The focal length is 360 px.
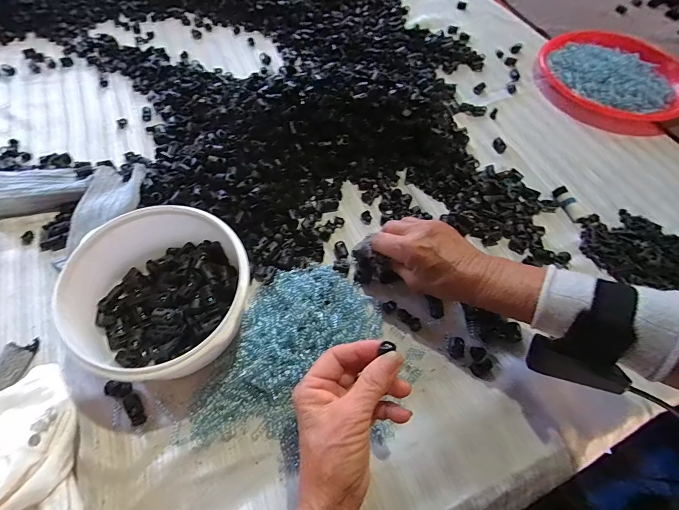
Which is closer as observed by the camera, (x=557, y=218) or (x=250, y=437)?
(x=250, y=437)

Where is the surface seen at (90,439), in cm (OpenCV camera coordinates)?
(-22.0, 16.3, 30.0)

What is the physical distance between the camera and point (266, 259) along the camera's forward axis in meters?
0.39

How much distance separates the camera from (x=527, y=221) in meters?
0.44

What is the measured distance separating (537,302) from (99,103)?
24.26 inches

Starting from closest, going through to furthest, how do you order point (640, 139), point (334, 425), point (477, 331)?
point (334, 425) → point (477, 331) → point (640, 139)

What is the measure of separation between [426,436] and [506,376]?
0.326ft

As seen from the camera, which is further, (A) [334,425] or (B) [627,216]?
(B) [627,216]

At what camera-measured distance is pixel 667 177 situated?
0.44 metres

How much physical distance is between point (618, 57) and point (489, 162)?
0.25m

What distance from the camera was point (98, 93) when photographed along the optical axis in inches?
20.25

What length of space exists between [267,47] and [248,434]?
0.59 m

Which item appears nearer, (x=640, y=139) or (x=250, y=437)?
(x=250, y=437)

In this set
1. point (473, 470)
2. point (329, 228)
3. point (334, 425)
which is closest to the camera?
point (334, 425)

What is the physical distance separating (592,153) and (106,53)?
739mm

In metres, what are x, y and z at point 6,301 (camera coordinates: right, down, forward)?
(-0.353, 0.049, 0.350)

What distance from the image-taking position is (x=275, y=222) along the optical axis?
0.41m

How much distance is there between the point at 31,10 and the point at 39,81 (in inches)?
6.68

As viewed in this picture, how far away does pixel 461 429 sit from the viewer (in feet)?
1.09

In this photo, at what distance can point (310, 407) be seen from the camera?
10.54 inches

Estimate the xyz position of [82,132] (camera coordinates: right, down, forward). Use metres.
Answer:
(-0.365, -0.173, 0.474)

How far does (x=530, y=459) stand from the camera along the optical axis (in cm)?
32.8

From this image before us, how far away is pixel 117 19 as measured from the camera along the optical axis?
0.61 metres
